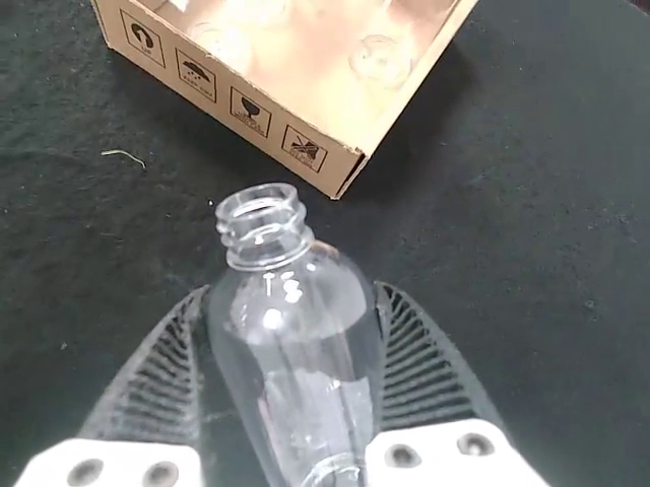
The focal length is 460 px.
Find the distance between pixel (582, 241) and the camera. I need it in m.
Approx. 0.268 meters
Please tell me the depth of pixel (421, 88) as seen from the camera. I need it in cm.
Approx. 28.2 centimeters
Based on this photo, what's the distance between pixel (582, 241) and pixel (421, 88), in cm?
Approx. 13.0 centimeters
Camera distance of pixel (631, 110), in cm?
Approx. 31.0 centimeters
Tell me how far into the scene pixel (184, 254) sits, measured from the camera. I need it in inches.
Approx. 8.7 inches
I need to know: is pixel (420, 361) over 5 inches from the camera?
No
